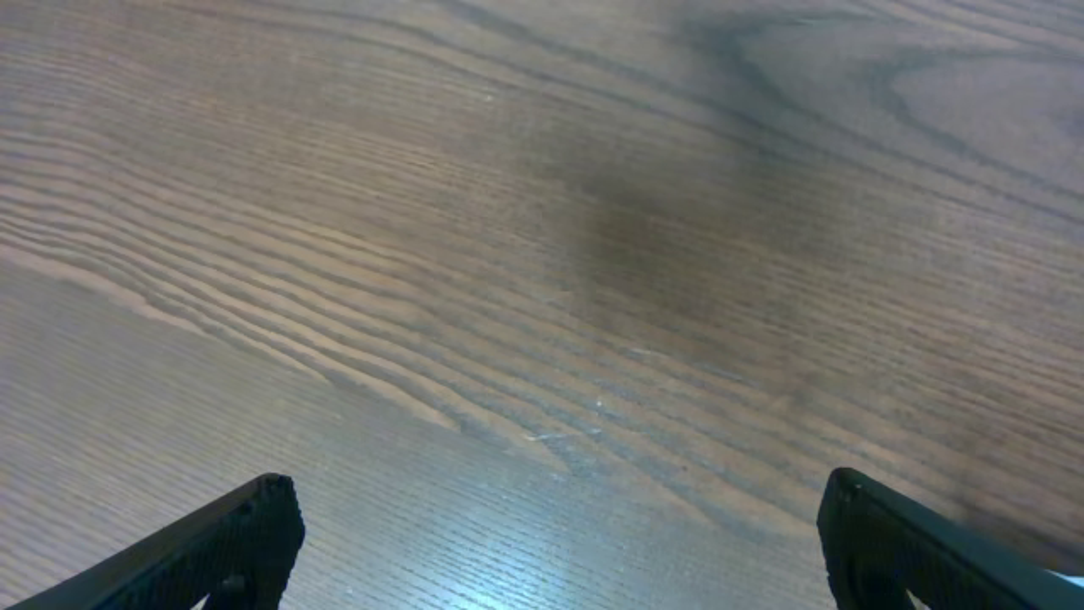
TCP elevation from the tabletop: 7.2 in
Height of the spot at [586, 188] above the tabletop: 0.0 in
